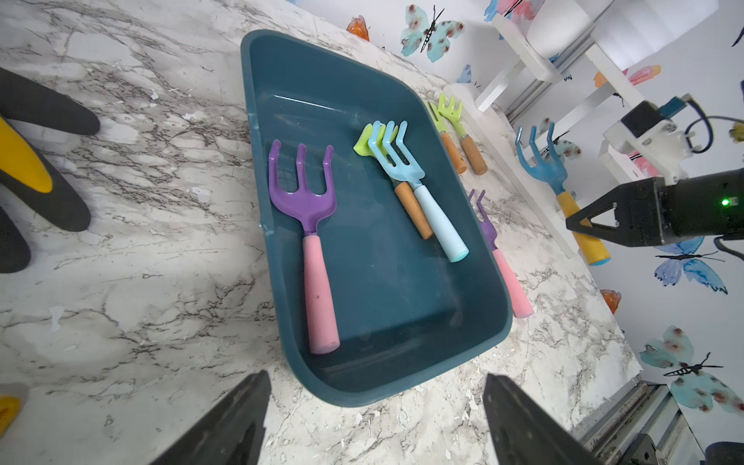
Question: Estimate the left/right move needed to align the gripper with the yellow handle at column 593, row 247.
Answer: 26.2 centimeters right or so.

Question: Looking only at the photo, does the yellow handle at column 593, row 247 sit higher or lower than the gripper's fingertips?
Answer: In the photo, the yellow handle at column 593, row 247 appears higher than the gripper's fingertips.

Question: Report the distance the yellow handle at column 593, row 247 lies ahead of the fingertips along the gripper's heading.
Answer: About 21.2 centimeters along the axis.

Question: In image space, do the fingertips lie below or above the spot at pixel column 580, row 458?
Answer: In the image, the fingertips are above the spot at pixel column 580, row 458.

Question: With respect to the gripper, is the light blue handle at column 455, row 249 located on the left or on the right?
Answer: Right.

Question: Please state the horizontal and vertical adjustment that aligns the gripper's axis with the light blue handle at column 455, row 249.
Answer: You'd move 9.6 centimeters right and 6.5 centimeters down.

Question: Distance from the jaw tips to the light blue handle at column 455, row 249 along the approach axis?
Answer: Something like 21.0 centimeters.

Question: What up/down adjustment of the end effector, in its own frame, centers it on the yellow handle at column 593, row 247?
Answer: The gripper should go 6.4 centimeters down.

